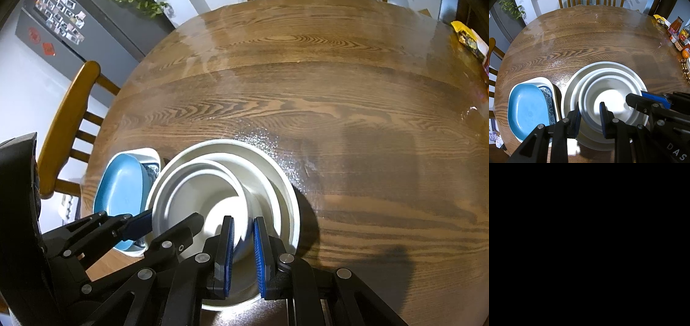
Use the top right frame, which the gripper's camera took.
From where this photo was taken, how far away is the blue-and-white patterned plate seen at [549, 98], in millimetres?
Roughly 155 millimetres
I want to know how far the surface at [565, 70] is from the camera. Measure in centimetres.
Roughly 18.9 centimetres
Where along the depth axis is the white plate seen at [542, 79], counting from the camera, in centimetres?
Roughly 15.4 centimetres
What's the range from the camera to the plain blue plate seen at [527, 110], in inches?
Roughly 5.6 inches
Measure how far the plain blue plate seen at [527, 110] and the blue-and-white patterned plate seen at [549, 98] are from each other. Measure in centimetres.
Roughly 6.6 centimetres
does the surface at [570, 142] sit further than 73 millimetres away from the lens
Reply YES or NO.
YES
